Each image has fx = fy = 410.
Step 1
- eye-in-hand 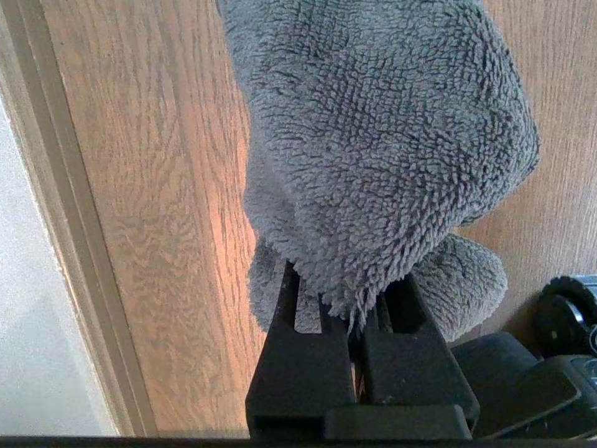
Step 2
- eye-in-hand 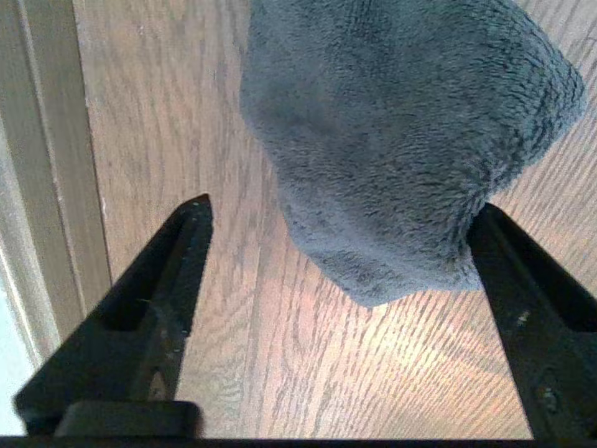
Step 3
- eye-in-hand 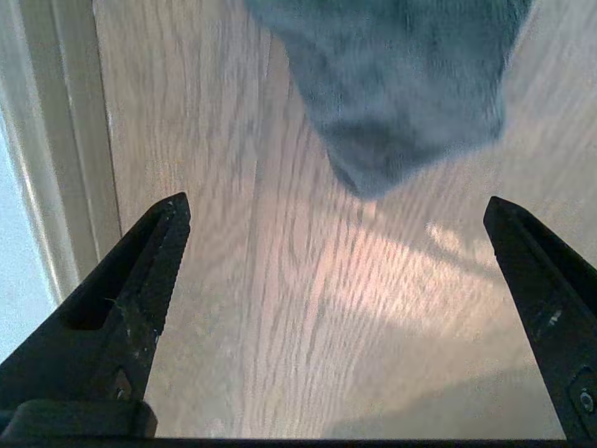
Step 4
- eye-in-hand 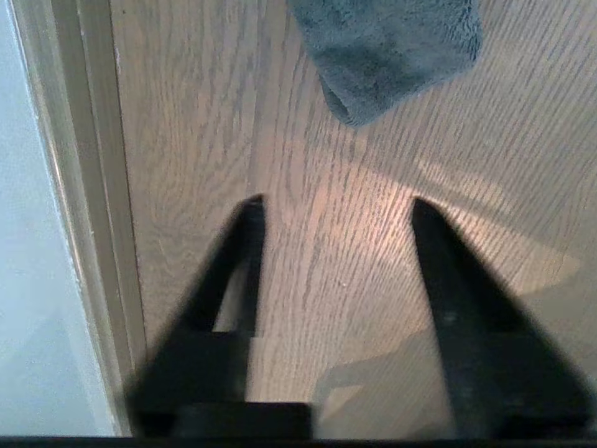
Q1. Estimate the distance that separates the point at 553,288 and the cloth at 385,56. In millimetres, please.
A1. 265 mm

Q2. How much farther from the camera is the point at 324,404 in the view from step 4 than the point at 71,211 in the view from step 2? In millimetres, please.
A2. 284 mm

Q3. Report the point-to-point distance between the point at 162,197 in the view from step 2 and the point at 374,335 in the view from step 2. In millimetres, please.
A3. 183 mm

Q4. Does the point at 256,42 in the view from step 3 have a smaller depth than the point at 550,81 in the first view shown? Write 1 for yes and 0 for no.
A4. 1

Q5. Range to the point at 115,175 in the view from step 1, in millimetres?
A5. 496 mm

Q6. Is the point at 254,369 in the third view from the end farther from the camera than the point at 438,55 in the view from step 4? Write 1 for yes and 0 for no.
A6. 1

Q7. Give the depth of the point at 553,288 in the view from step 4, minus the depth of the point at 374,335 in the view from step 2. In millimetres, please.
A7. 64 mm

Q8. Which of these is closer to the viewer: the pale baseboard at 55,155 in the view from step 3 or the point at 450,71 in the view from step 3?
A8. the point at 450,71 in the view from step 3

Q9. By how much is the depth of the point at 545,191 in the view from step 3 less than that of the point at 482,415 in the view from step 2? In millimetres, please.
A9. 59 mm

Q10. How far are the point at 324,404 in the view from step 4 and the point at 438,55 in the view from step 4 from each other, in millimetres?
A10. 464 mm

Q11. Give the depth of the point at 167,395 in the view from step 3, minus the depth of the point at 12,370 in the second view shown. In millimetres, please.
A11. 270 mm

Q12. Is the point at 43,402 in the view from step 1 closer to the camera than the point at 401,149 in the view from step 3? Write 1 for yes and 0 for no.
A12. 0

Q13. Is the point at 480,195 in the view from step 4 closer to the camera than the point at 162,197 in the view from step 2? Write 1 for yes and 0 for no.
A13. 0

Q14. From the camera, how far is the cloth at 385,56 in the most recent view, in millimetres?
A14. 272 mm

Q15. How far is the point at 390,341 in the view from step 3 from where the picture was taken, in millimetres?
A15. 389 mm

